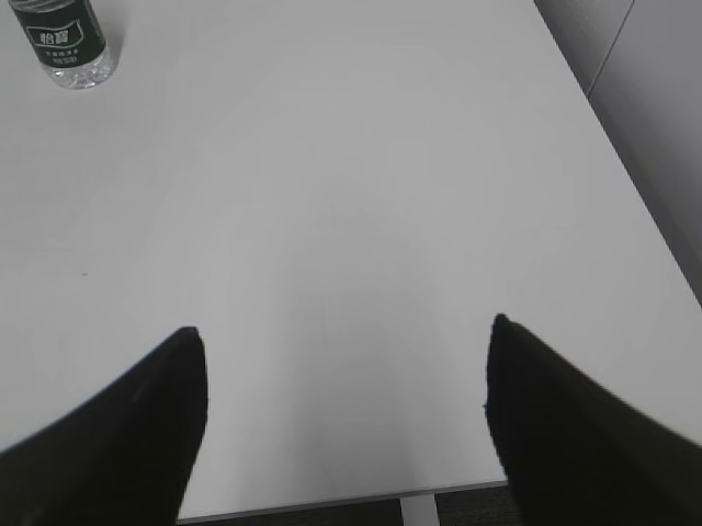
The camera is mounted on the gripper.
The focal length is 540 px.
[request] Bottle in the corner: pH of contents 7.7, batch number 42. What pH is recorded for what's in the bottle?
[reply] The recorded pH of the bottle's contents is 7.7.
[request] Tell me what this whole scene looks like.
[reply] A plain white tabletop fills most of the view, with a partly visible clear bottle in the upper left corner. Two dark gripper fingers reach in from the bottom, and a grey surface runs along the right side.
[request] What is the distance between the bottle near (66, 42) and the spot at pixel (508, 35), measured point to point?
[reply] 428 mm
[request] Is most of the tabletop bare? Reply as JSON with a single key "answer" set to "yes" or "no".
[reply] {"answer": "yes"}
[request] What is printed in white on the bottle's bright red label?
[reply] The label is dark green, not red; it has white Chinese characters.
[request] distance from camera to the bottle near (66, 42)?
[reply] 456 mm
